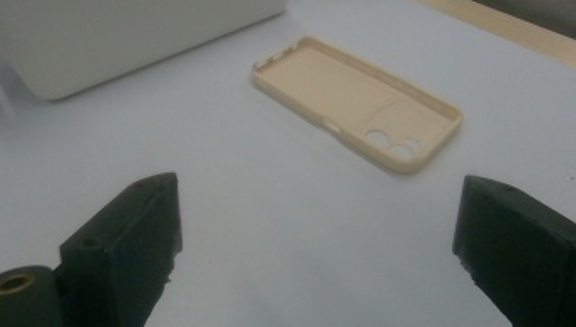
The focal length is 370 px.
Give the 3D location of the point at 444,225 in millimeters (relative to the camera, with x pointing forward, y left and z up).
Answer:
(223, -96, -38)

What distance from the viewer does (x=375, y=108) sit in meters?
0.294

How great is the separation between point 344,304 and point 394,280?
3.2 centimetres

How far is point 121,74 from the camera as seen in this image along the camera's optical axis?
12.65 inches

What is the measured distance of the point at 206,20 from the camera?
341 millimetres

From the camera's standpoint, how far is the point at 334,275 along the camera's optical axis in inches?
7.98

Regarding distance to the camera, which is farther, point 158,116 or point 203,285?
point 158,116

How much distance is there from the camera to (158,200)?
8.3 cm

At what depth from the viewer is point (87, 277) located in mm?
64

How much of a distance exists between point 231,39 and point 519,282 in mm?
342

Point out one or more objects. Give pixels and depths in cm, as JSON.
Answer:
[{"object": "beige case", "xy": [357, 103], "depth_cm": 29.9}]

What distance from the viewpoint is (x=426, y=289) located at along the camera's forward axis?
197 mm

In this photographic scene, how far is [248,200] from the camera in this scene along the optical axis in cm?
23.7

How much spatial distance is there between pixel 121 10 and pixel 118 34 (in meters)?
0.019

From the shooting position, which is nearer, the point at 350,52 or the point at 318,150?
the point at 318,150

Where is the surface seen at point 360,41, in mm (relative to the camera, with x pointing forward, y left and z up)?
(363, -72, 121)

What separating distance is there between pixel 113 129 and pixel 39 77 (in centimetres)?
7.2

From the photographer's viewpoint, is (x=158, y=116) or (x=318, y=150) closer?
(x=318, y=150)
